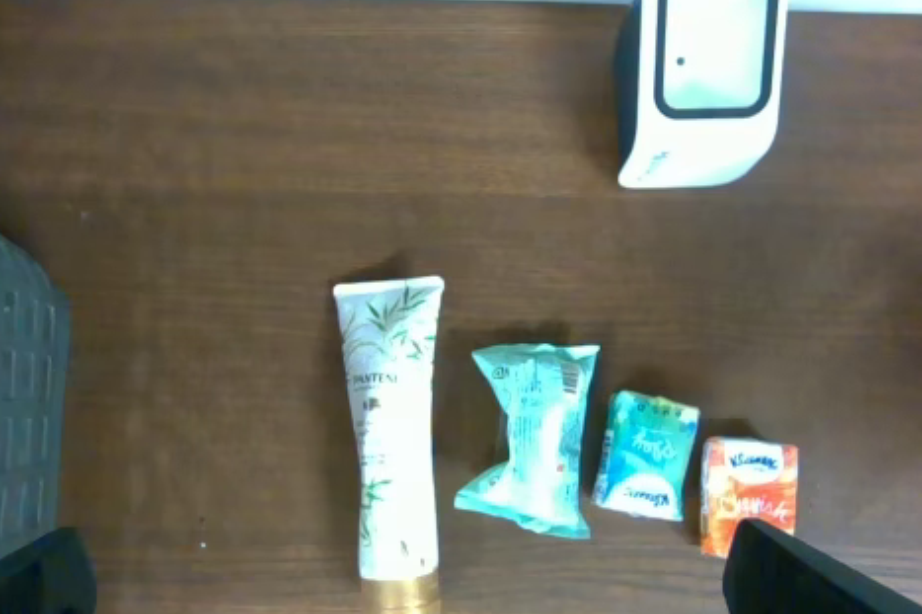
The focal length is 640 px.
From which side should air be blown at the orange-and-white tissue pack to move it toward the photo's middle, left or right?
(A) right
(B) left
=> (A) right
Reading the image from its top edge downward, does the orange-and-white tissue pack come after the gold cap seen at (397, 601)?
(A) no
(B) yes
=> (A) no
Taking max over x of the image's centre point and the orange-and-white tissue pack, which would be picked, the centre or the object?
(A) the centre
(B) the object
=> (B) the object
If your eyes travel up the frame, which of the gold cap seen at (397, 601) or the orange-and-white tissue pack is the final one they meet?
(A) the orange-and-white tissue pack
(B) the gold cap
=> (A) the orange-and-white tissue pack
